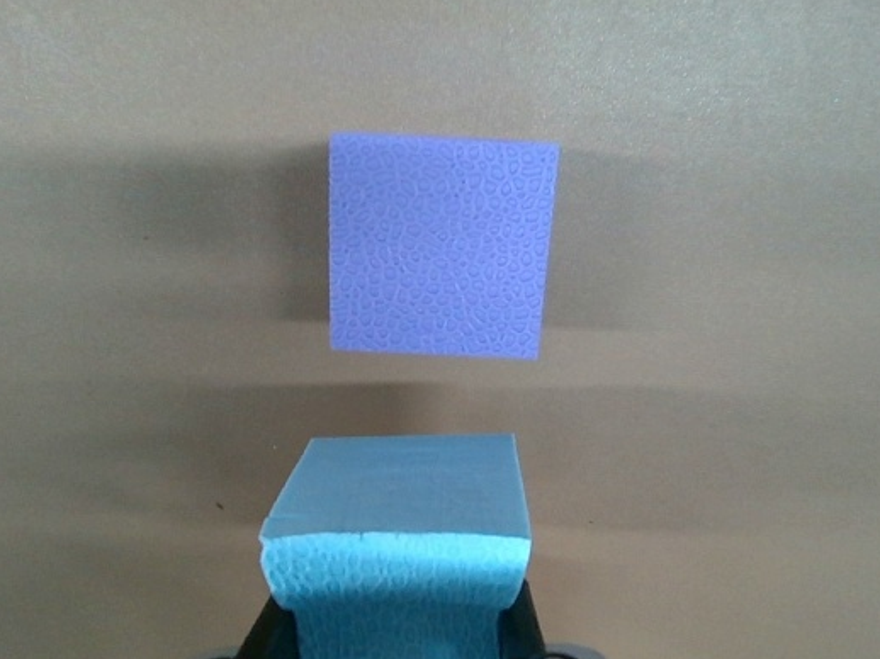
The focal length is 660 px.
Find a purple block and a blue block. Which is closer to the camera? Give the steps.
Purple block: at (439, 221), depth: about 17.3 cm
Blue block: at (398, 542), depth: about 13.2 cm
Compare the depths: 13.2 < 17.3
Closer: blue block
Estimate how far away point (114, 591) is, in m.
0.294
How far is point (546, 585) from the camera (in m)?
0.289
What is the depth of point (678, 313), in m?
0.243
